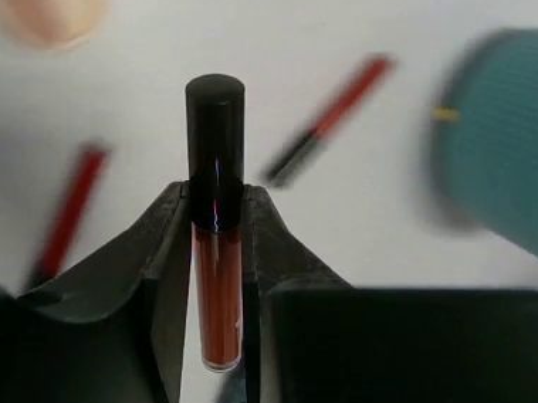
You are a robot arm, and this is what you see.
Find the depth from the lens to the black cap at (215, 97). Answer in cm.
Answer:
12.3 cm.
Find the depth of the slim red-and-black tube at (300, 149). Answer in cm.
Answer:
34.5 cm.
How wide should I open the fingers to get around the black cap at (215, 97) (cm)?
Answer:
1.3 cm.
